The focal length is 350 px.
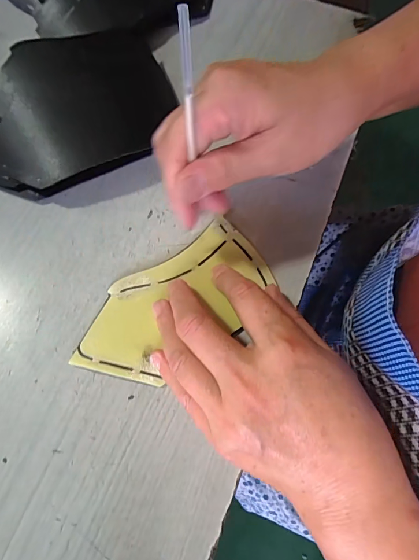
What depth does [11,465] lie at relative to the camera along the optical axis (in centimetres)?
19.8

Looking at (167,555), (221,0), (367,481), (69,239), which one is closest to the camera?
(367,481)

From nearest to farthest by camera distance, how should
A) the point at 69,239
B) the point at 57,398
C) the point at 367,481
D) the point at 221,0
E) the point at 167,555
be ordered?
the point at 367,481 < the point at 167,555 < the point at 57,398 < the point at 69,239 < the point at 221,0

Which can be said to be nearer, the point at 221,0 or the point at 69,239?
the point at 69,239

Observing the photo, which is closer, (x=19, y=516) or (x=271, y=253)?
(x=19, y=516)

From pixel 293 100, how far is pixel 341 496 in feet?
0.65

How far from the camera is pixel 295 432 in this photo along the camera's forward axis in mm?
170

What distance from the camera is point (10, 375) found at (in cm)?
21.7

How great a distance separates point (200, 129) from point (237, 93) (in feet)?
0.08

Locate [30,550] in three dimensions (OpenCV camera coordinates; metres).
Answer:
(-0.102, 0.153, 0.182)

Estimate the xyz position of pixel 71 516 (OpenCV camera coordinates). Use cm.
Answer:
(-8.0, 13.8, 18.9)

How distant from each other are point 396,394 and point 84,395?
19.0cm

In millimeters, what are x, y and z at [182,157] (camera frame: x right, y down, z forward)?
(-15, -65, 196)

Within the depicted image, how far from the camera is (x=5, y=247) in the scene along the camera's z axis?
250mm

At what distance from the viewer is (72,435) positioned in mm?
206

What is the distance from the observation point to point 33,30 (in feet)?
1.11

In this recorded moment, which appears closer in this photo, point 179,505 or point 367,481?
point 367,481

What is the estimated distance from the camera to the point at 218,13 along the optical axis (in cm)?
35.3

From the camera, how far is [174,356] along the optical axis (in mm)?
192

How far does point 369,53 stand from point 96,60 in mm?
194

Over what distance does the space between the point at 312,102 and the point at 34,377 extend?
0.23 m

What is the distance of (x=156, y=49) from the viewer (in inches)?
13.21

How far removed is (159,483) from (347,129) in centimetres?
23.2
